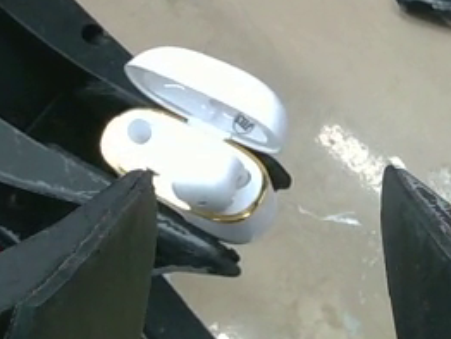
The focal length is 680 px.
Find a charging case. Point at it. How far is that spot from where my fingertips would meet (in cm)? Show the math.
Where the fingertips would meet: at (265, 183), depth ≈ 14.9 cm
Charging case: at (221, 116), depth ≈ 19.5 cm
Ahead = object depth − fingertip depth = 19.5 − 14.9 = 4.6 cm
Right of the fingertips ≈ -1.3 cm
Down from the fingertips ≈ -1.4 cm
Distance = √(ahead² + right² + down²) = √(4.6² + (-1.3)² + (-1.4)²) = 5.0 cm
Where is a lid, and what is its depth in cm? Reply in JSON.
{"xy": [191, 83], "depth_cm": 18.7}
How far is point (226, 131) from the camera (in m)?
0.195
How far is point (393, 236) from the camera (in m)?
0.129
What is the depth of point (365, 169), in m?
0.480
